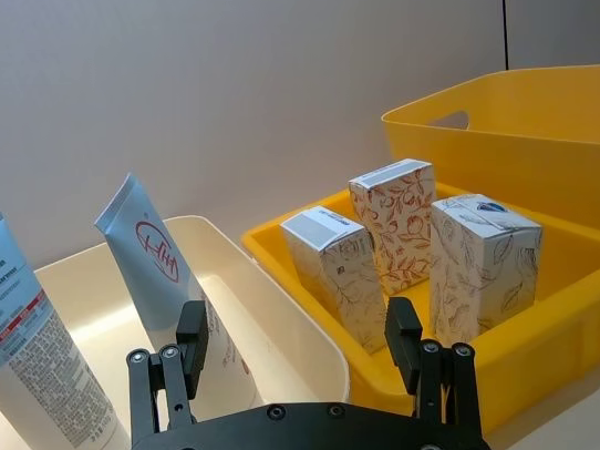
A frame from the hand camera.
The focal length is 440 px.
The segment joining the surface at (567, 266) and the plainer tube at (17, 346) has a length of 0.340 metres.
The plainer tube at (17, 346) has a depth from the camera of 0.224 metres.
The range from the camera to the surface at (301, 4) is 0.455 metres.
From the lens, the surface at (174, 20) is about 0.413 metres away.
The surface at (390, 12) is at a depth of 0.496 metres.
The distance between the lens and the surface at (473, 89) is 0.537 metres.
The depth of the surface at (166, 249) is 0.242 metres.
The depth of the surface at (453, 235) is 0.263 metres.
